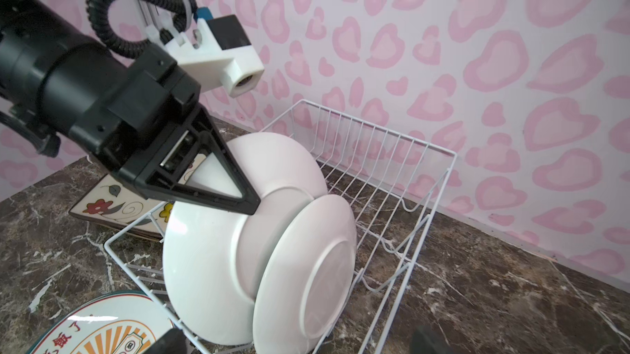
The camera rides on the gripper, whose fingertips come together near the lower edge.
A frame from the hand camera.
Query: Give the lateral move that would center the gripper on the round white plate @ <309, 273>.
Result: Right by 0.010 m
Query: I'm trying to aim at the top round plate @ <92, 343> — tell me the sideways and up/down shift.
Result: Left by 0.279 m, down by 0.208 m
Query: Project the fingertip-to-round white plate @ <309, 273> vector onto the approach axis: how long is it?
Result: 0.105 m
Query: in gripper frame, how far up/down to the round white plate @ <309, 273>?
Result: Down by 0.059 m
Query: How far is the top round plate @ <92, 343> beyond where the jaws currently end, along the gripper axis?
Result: 0.140 m
